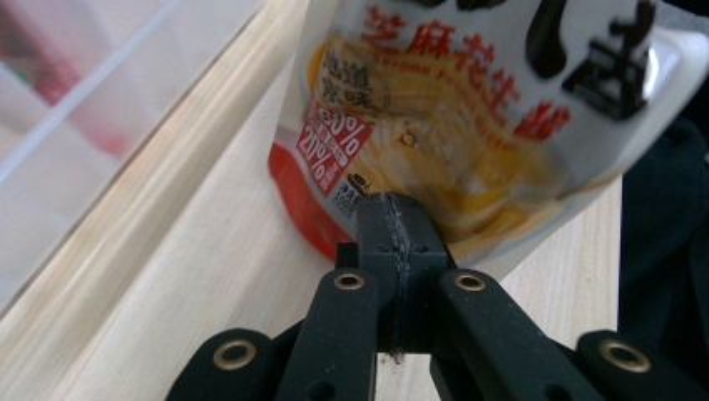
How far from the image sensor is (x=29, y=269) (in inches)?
4.72

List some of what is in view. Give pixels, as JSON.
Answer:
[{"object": "sauce pouch", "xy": [469, 124]}]

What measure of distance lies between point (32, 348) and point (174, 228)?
0.190 ft

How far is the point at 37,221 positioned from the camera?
0.113 metres

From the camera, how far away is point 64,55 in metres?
0.132

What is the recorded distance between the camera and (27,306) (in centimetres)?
12.6

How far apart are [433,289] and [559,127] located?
0.038 meters

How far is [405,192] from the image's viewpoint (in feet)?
0.320

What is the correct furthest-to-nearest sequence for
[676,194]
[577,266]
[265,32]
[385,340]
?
1. [676,194]
2. [265,32]
3. [577,266]
4. [385,340]

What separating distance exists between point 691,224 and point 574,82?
24.8 cm

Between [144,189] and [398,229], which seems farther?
[144,189]

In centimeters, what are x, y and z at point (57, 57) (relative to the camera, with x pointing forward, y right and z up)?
(13.1, -10.8, 5.2)

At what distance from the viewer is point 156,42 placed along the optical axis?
12.6cm

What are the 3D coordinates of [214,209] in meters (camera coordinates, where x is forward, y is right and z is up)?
(0.150, -0.058, -0.004)

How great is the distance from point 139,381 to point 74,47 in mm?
122

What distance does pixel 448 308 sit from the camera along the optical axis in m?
0.065

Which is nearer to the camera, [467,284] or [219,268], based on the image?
[467,284]

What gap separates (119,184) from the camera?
0.484 ft
